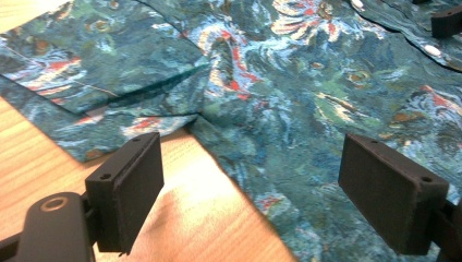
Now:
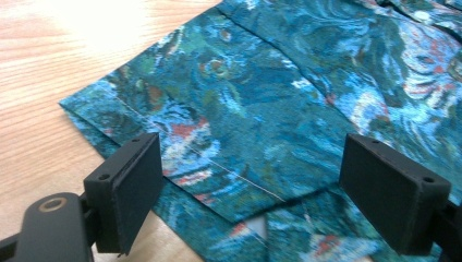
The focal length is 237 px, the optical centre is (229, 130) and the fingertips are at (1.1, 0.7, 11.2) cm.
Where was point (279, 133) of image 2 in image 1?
[137, 61]
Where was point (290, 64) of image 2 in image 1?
[154, 14]
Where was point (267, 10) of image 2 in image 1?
out of view
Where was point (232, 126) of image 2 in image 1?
[101, 60]
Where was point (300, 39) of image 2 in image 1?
out of view
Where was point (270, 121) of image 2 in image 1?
[133, 55]
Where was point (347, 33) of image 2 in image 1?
out of view
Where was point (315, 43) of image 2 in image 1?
out of view
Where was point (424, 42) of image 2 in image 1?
out of view
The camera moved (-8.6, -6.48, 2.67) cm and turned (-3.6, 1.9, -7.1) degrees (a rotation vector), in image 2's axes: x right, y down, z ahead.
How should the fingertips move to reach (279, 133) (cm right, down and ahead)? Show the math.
Same point in image 1: (137, 61)
Lens distortion: small
Without the rotation = (137, 61) rotated by (3.6, -1.9, 7.1) degrees = (136, 32)
Parallax in x = 136 - 279 = -143 px
Pixels from centre = 136 - 229 = -93 px
Depth = (focal length * move right - pixels from centre * move ahead) / parallax = (237 * (-8.6) - (-93) * 2.67) / (-143) = (-2038.2 - (-248.31)) / (-143) = -1789.89 / (-143) = 12.5 cm
Right of the camera = (x - centre x) * depth / focal length = (279 - 229) * 12.5 / 237 = 2.6 cm
Down from the camera = (y - centre y) * depth / focal length = (133 - 130) * 12.5 / 237 = 0.2 cm
From the fingertips = (right, down, depth) - fingertips = (2.6, 0.2, 12.5) - (1.1, 0.7, 11.2) = (1.5, -0.5, 1.3) cm
Between the fingers? maybe
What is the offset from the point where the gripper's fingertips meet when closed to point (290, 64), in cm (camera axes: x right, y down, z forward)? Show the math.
Same point in image 1: (154, 14)
Lens distortion: small
Without the rotation = (154, 14) rotated by (3.6, -1.9, 7.1) degrees = (159, -16)
Parallax in x = 159 - 290 = -131 px
Pixels from centre = 159 - 229 = -70 px
Depth = (focal length * move right - pixels from centre * move ahead) / parallax = (237 * (-8.6) - (-70) * 2.67) / (-131) = (-2038.2 - (-186.9)) / (-131) = -1851.3 / (-131) = 14.1 cm
Right of the camera = (x - centre x) * depth / focal length = (290 - 229) * 14.1 / 237 = 3.6 cm
Down from the camera = (y - centre y) * depth / focal length = (64 - 130) * 14.1 / 237 = -3.9 cm
From the fingertips = (right, down, depth) - fingertips = (3.6, -3.9, 14.1) - (1.1, 0.7, 11.2) = (2.5, -4.6, 2.9) cm
Between the fingers? no
